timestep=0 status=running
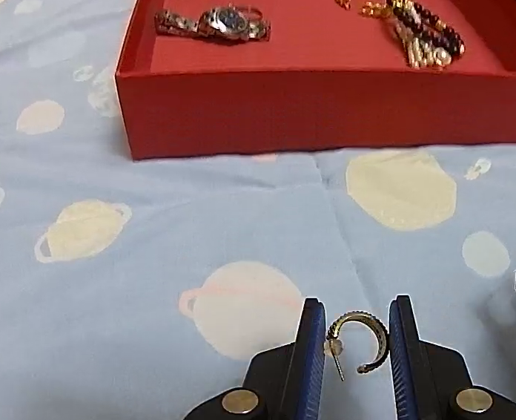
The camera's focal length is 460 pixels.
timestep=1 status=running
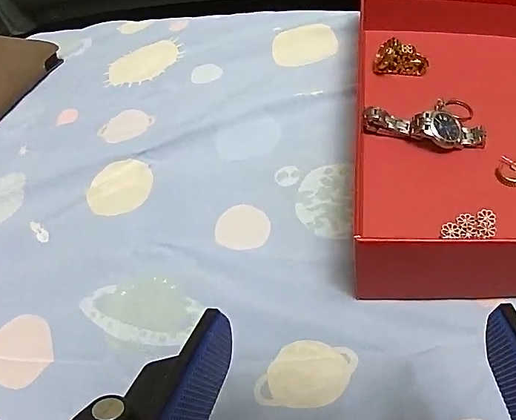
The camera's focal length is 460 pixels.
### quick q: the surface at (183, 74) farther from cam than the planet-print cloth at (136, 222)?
Yes

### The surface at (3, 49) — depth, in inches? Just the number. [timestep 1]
16.2

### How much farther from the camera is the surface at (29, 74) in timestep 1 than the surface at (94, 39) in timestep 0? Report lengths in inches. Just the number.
3.9

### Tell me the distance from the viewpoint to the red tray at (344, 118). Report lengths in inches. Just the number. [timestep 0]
8.0

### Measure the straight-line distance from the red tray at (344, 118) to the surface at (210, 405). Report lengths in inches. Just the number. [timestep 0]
6.0

